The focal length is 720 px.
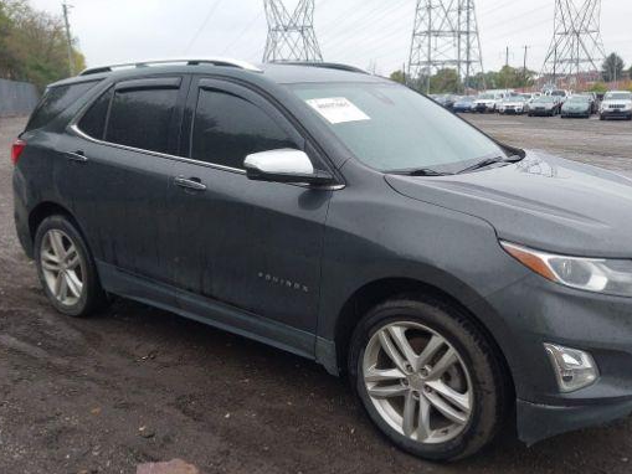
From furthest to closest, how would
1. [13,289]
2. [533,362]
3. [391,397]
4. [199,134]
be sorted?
[13,289], [199,134], [391,397], [533,362]

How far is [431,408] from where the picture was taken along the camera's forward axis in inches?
130

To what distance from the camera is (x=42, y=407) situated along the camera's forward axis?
3881mm

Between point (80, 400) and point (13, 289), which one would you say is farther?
point (13, 289)

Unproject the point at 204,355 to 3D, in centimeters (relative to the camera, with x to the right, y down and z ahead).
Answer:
(-71, 76, 459)

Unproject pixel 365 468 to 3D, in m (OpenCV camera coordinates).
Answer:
(0.23, 1.07, 3.27)

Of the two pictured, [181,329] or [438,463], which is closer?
[438,463]

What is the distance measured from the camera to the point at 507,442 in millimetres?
3496

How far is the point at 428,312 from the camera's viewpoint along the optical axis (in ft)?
10.3

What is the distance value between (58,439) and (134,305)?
211 centimetres

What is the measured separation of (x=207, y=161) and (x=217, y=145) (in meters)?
0.11

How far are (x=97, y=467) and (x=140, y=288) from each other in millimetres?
1484

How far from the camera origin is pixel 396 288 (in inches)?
131

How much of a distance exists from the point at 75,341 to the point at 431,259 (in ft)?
9.21

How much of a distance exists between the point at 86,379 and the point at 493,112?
54728 mm

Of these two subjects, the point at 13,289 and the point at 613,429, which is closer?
the point at 613,429

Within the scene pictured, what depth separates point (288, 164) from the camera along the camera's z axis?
3.46 meters

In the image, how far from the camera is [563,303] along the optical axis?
282 cm

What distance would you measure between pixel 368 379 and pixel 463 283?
781 mm

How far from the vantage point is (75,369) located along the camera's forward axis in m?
4.39

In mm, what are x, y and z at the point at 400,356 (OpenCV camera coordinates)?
(394, 559, 3314)

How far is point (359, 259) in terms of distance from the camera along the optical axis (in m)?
3.33

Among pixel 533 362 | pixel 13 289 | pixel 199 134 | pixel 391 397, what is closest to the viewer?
pixel 533 362
